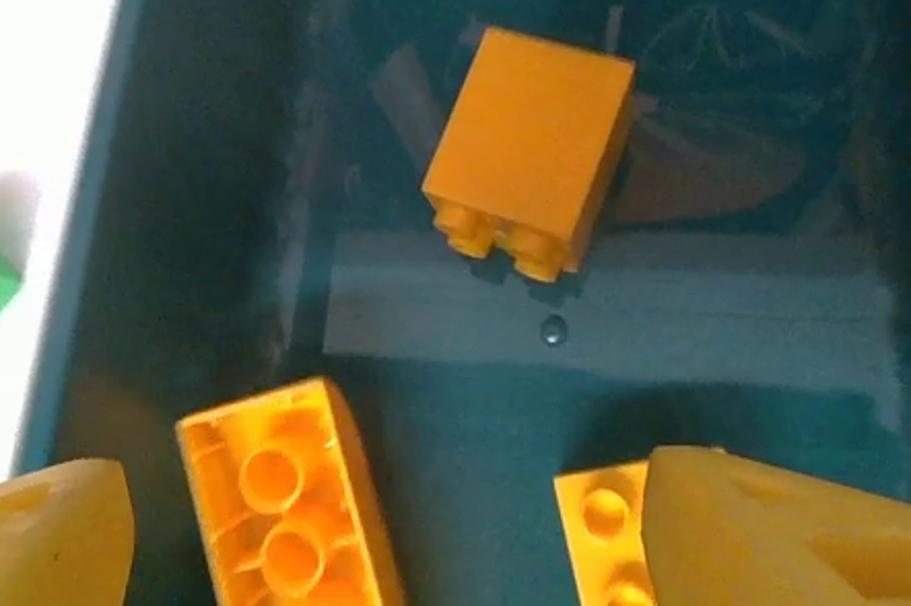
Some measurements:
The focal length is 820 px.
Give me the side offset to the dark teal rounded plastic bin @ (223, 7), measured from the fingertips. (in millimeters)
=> 34 millimetres to the left.
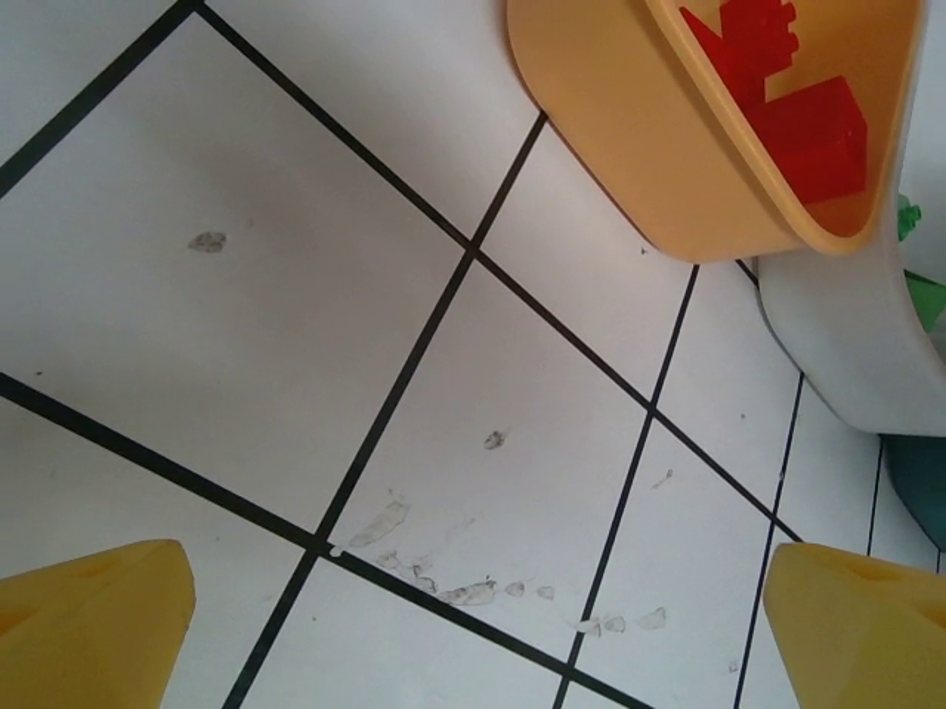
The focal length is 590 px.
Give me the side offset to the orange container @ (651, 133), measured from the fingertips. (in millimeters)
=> 56 millimetres to the right.
